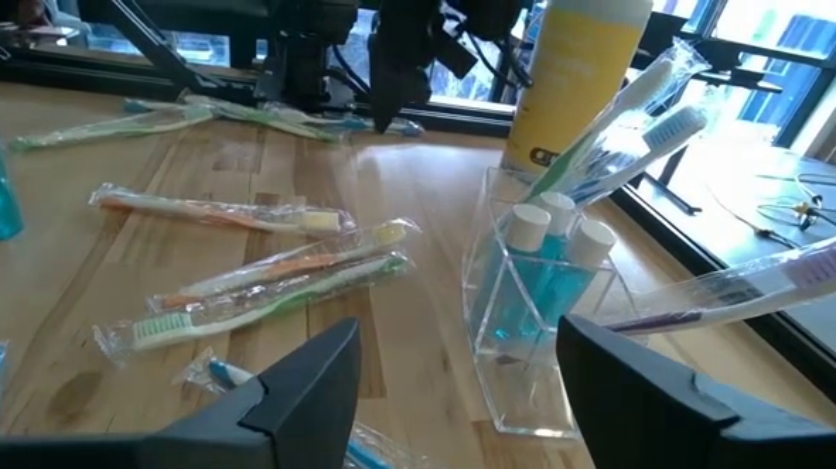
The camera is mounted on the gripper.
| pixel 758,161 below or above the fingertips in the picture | above |
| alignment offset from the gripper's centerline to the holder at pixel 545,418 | 59 millimeters to the right and 126 millimeters down |
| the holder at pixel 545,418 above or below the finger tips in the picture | below |
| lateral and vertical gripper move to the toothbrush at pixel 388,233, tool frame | 40 millimeters to the left and 60 millimeters down |
